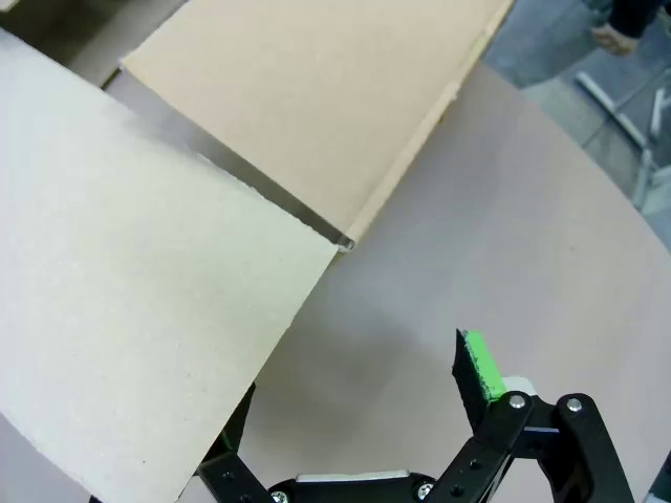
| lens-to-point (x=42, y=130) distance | 12.2 centimeters |
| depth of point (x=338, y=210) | 14.6 centimeters |
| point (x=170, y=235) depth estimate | 12.6 centimeters |
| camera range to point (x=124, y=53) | 25.1 centimeters |
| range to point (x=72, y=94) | 12.9 centimeters |
